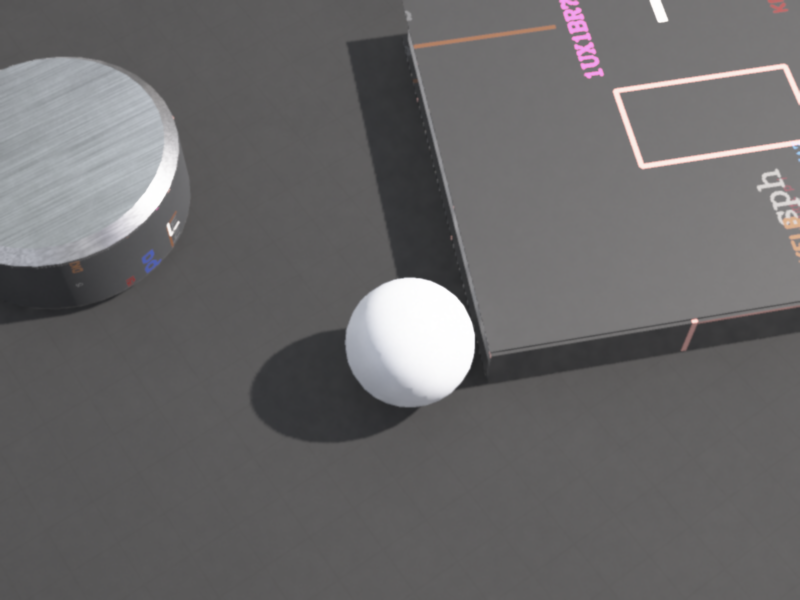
How far off is the spot at (x=215, y=184) from whoever took this picture? Tell me briefly.
Answer:
It's roughly 441 millimetres from the lens.
Tell me the distance from the viewpoint to the ball @ (x=409, y=342). Tell me briefly.
Answer:
It's about 367 millimetres away.
camera to the spot at (x=154, y=98) distance pls
Tell me briefly.
Answer:
Its depth is about 417 millimetres.
What distance separates the spot at (x=248, y=290) from the camera? Tell me briefly.
Answer:
Estimated at 419 millimetres.
How far does the camera sit from the spot at (x=523, y=262)? Tell me briefly.
Answer:
Looks like 401 millimetres.
Estimate depth: the spot at (x=551, y=214). Tell me briefly.
Answer:
About 411 millimetres.
